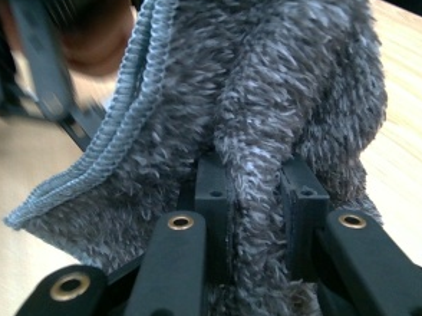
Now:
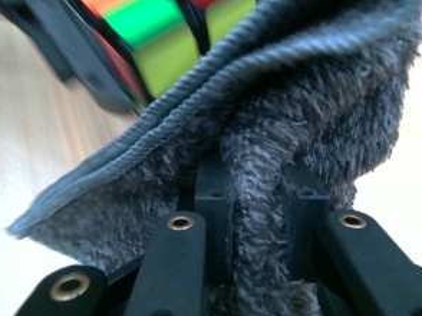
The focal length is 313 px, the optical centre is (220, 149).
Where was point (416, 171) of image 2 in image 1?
out of view
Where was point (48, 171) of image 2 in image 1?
hidden
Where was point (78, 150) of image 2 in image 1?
hidden
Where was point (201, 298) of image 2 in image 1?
on the gripper
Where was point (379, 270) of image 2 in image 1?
on the gripper
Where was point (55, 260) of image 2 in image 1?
hidden
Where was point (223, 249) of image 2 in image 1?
on the gripper
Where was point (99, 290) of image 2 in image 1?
on the gripper
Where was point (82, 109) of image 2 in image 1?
hidden
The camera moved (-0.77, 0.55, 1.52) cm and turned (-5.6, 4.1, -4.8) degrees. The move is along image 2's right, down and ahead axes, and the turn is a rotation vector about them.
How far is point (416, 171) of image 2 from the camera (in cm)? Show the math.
In image 1: out of view, so can't triangulate
Depth ≈ 23.4 cm
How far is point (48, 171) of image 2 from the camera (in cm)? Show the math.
In image 1: hidden, so can't triangulate
Depth ≈ 19.8 cm
